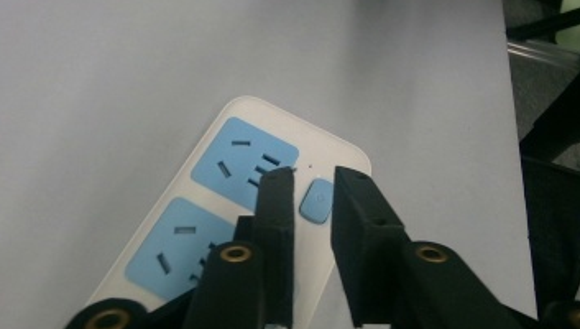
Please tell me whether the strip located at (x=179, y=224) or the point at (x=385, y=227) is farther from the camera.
The strip located at (x=179, y=224) is more distant.
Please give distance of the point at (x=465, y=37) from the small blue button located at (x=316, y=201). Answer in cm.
That's roughly 17.3 centimeters.
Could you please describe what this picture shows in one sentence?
A white power strip with light blue socket panels and a blue button lies on a pale grey surface, with a dark two-jawed gripper in front of it.
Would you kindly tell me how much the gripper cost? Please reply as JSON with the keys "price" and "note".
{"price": null, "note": "The price of the gripper can't be told from the photo."}
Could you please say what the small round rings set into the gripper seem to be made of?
Brass-coloured metal
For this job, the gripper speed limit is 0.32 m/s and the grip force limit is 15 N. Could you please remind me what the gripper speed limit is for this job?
The gripper speed limit is 0.32 m/s.
